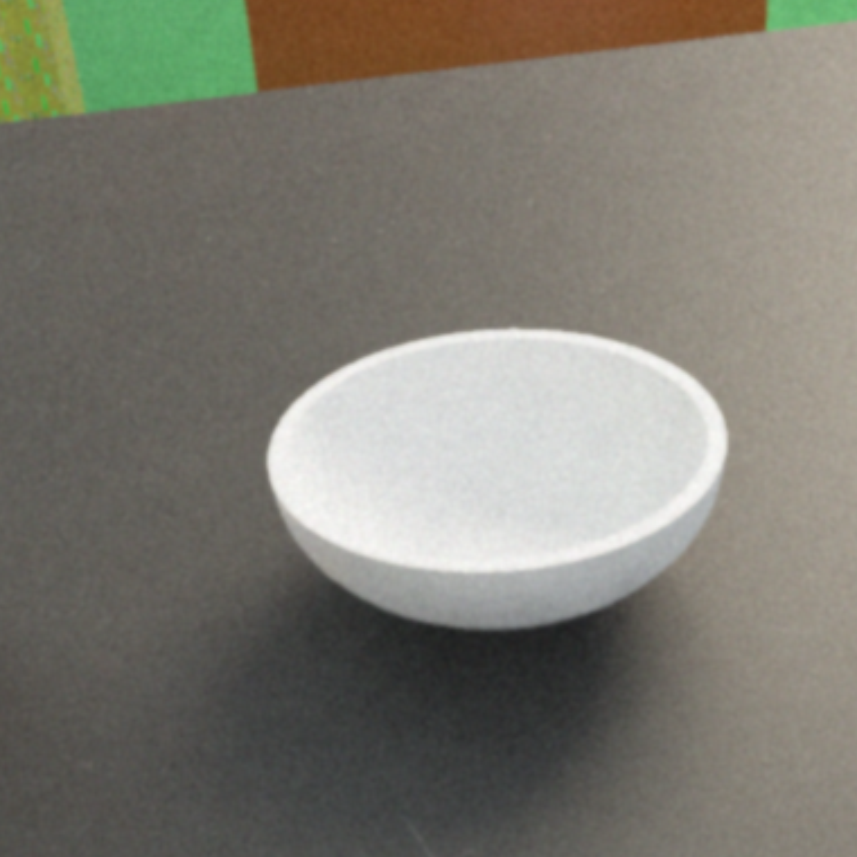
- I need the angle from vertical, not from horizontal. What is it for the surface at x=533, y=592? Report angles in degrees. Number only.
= 10
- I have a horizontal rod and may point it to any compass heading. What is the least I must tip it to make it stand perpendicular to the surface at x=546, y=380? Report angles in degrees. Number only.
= 20
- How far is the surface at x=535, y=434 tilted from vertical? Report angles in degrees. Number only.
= 47
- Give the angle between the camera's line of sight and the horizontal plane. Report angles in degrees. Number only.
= 31
